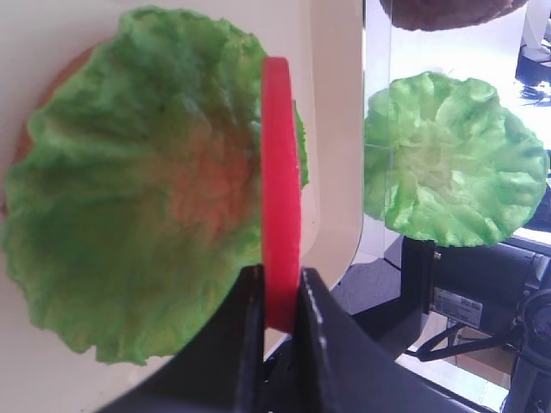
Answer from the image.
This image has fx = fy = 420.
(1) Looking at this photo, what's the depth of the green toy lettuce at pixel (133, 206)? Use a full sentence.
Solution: The green toy lettuce at pixel (133, 206) lies at roughly 12.8 centimetres from the camera.
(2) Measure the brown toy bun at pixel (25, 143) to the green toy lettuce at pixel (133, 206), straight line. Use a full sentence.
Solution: The direct distance between the brown toy bun at pixel (25, 143) and the green toy lettuce at pixel (133, 206) works out to 3.3 centimetres.
